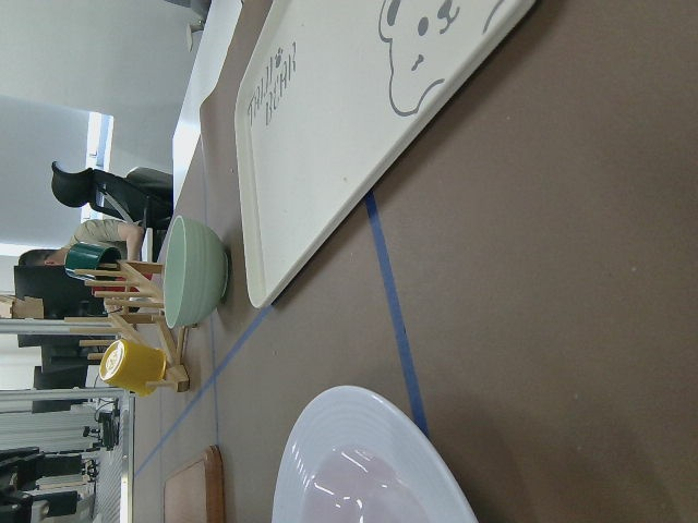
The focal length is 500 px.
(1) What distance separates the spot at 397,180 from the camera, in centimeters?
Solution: 29
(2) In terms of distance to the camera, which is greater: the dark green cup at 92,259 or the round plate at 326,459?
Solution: dark green cup
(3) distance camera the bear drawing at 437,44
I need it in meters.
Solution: 0.26
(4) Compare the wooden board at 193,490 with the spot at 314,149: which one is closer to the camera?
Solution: spot at 314,149
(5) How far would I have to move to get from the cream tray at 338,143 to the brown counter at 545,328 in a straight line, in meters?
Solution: 0.21
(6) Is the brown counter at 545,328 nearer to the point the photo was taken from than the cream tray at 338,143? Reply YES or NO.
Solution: YES
